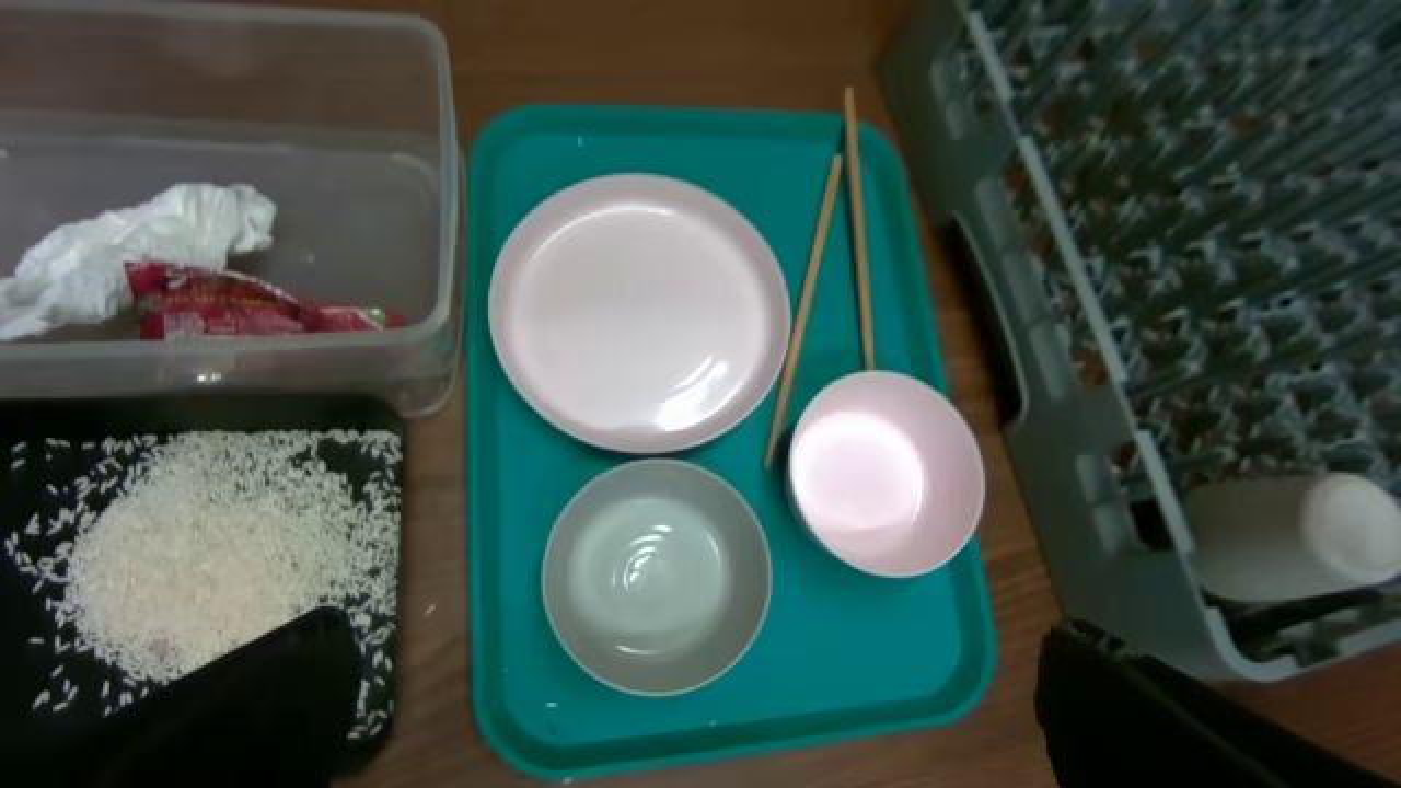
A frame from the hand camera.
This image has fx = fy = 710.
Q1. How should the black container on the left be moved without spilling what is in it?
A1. Keep it level and move it slowly.

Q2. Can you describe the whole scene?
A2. A teal tray in the middle holds a pale pink plate, a pink bowl, a grey bowl and two chopsticks. To its left are a clear plastic bin with a crumpled white tissue and a red wrapper, and a black tray with a pile of rice. A grey-green plastic rack with rows of prongs stands on the right.

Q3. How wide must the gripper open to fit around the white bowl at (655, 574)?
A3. around 0.121 metres

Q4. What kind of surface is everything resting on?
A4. Everything is resting on a brown, wood-look surface.

